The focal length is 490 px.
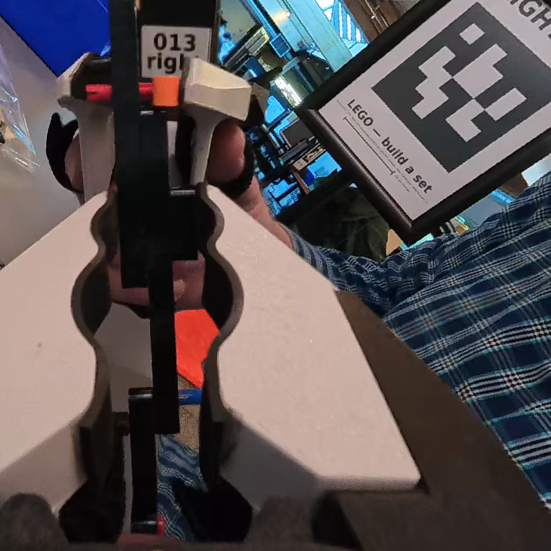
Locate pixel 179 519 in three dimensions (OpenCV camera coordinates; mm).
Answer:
(-65, 152, 310)

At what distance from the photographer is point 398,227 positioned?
689mm

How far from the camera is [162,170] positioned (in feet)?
0.46

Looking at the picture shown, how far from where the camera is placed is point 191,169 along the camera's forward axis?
183 mm

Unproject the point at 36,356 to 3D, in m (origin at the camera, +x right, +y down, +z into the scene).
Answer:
(-0.039, 0.013, 0.074)

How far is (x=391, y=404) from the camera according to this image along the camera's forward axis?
8.0 centimetres

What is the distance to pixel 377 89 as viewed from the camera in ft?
2.27

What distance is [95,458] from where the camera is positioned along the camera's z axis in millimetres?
71

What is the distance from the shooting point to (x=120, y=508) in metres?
0.14

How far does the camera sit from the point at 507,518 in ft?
0.23

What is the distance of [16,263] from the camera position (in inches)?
3.60
